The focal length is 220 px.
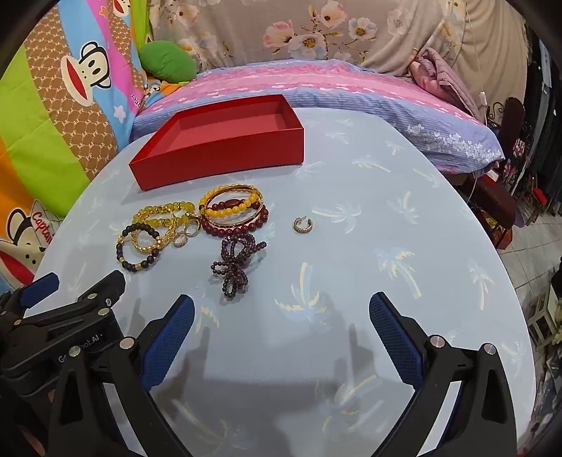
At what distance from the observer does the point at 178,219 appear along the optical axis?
0.727 feet

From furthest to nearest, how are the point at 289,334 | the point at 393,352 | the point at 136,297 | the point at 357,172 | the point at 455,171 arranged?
the point at 455,171 → the point at 357,172 → the point at 136,297 → the point at 289,334 → the point at 393,352

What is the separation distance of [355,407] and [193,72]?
129.0 cm

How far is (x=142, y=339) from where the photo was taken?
6.8 cm

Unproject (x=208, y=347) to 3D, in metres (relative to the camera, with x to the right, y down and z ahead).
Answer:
(-0.053, 0.080, 0.137)

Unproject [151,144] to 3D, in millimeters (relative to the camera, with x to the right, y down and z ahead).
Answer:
(-218, -153, 293)

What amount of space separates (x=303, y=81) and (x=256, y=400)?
772mm

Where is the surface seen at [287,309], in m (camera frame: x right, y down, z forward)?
(0.004, 0.054, 0.155)

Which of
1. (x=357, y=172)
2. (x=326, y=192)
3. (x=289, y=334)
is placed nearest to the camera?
(x=289, y=334)

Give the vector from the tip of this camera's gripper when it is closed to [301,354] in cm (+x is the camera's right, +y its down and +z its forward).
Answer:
(1.2, 4.3, 0.3)

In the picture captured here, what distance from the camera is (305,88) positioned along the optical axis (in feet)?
1.611

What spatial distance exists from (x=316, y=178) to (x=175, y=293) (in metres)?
0.202

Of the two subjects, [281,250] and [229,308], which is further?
[281,250]

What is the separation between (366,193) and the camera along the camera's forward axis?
0.235 meters

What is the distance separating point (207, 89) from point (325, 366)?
0.799 meters

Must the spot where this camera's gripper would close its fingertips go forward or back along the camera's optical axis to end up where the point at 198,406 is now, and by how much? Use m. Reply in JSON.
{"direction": "back", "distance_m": 0.023}

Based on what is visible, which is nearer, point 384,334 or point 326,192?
point 384,334

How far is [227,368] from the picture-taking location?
0.127 m

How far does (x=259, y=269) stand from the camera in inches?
7.05

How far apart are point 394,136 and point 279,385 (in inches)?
17.06

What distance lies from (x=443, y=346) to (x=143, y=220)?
0.289m

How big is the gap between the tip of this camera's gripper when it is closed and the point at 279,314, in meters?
0.031

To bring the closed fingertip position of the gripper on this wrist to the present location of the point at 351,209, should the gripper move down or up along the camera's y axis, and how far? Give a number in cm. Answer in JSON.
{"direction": "up", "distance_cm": 6.5}

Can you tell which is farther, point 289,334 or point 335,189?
point 335,189

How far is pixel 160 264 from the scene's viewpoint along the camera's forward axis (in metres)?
0.188

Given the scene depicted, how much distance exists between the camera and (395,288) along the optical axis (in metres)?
0.157

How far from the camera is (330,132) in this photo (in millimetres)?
350
